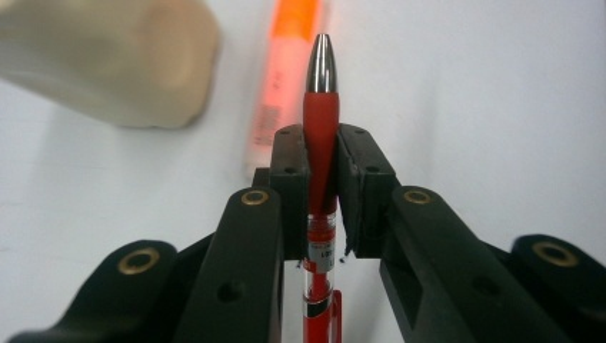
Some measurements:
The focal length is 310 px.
How far away does the red pen at pixel x=322, y=143 sit from the point where this was shot?
9.9 cm
need distance the red pen at pixel x=322, y=143 to the point at x=335, y=113
1.0 cm
Which has more distance from the camera: the point at x=335, y=113 or the point at x=456, y=227?
The point at x=335, y=113
Tell me if the point at x=405, y=162 is nearer to the camera than 40 cm.
Yes
Give an estimate of the distance between the point at x=252, y=59 and the point at x=556, y=35.
16.7 cm
Could you work out the distance between the point at x=167, y=63 and the point at x=180, y=157?
6.1 cm
Compute the depth of the point at x=556, y=35 in camera coordinates.
16.0 cm
What is the depth value of the point at x=252, y=59?
19.5 cm
